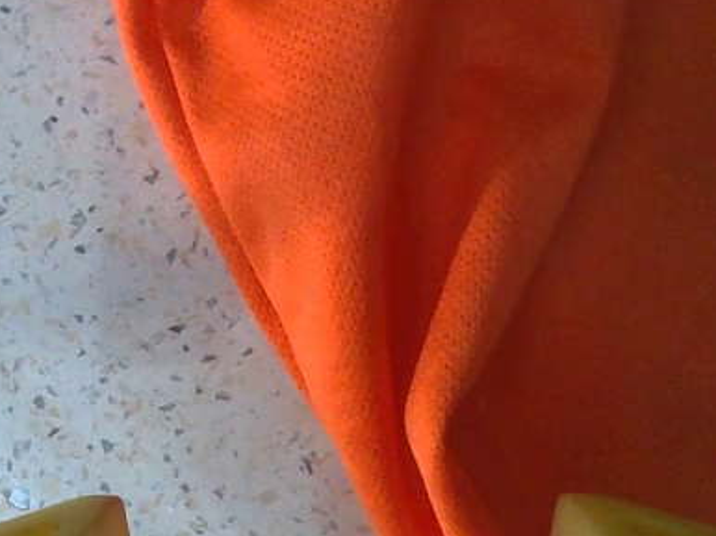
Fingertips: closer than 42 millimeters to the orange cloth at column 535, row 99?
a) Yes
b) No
b
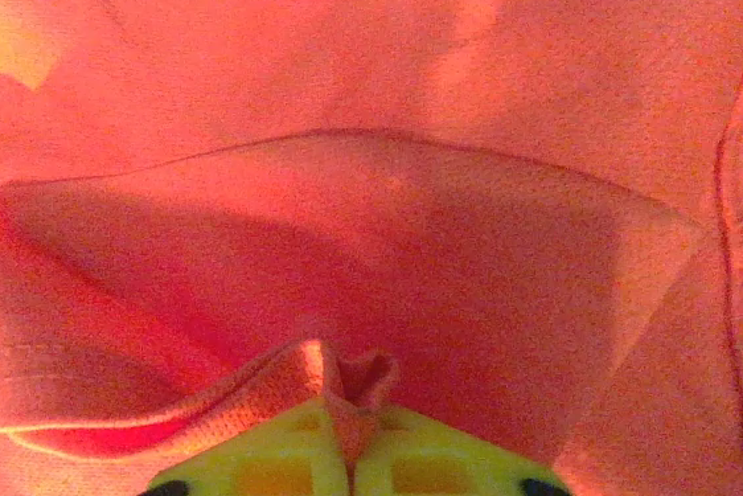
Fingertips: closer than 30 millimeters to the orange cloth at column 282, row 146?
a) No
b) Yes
a
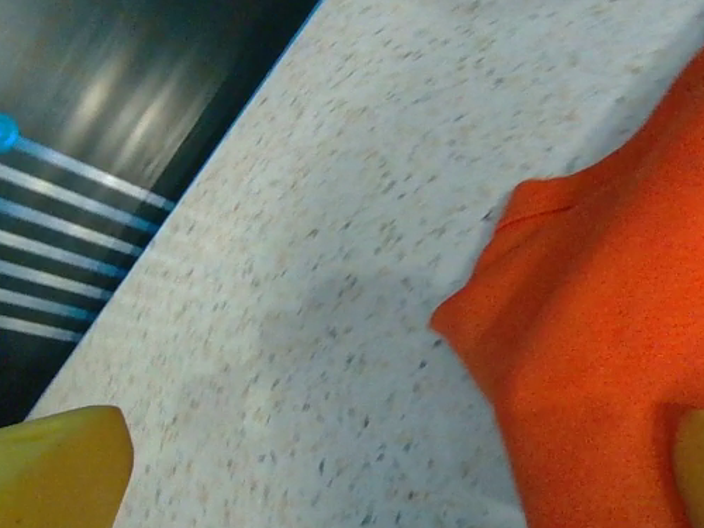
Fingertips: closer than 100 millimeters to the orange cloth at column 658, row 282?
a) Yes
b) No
a
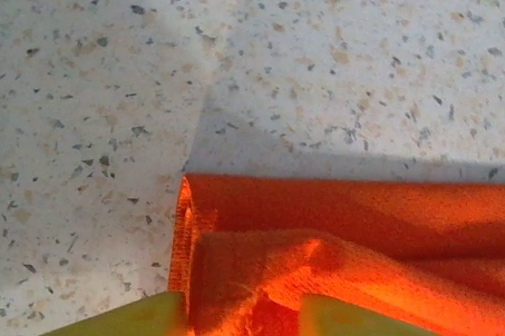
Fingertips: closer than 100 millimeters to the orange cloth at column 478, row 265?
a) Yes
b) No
a
